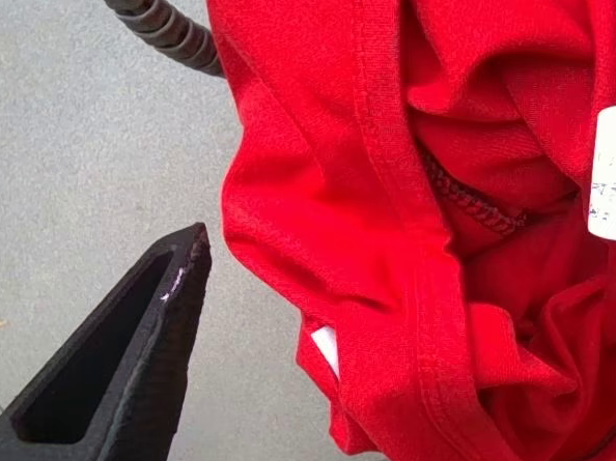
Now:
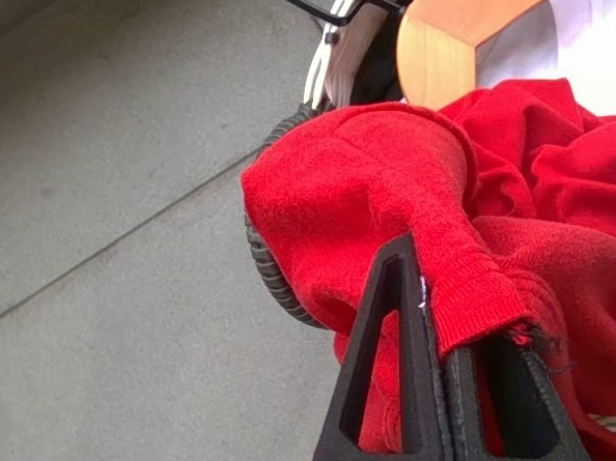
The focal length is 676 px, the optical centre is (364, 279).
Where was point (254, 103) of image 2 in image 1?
out of view
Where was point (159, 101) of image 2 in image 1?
out of view
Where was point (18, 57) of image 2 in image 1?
out of view
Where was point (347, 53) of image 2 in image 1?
out of view
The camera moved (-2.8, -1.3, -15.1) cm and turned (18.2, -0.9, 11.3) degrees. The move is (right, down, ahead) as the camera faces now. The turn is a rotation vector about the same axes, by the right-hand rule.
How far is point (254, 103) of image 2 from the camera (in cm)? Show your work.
Same point in image 1: out of view, so can't triangulate
Depth by eye ≈ 69.6 cm
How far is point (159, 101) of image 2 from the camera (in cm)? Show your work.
Same point in image 1: out of view, so can't triangulate
Depth by eye ≈ 69.6 cm
